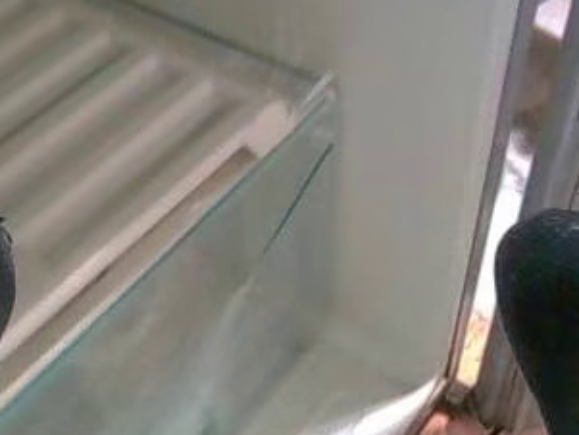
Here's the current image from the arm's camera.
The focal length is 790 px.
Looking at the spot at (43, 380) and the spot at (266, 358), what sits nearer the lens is the spot at (43, 380).
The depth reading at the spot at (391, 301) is 20.5 inches.
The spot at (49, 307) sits 11.8 inches from the camera.
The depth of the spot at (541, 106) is 14.3 inches.
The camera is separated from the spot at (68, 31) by 16.4 inches.
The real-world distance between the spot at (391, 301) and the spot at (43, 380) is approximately 10.5 inches.
